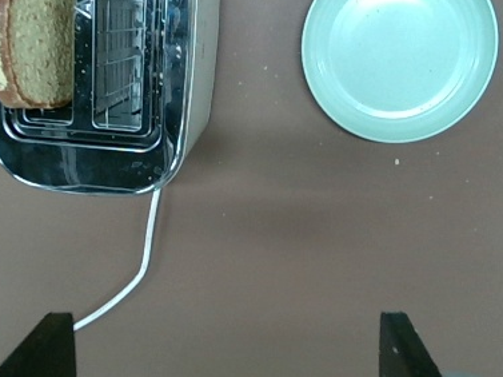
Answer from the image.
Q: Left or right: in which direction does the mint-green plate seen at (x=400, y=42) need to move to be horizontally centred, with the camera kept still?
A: left
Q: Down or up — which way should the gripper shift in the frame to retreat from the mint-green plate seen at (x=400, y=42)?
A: down
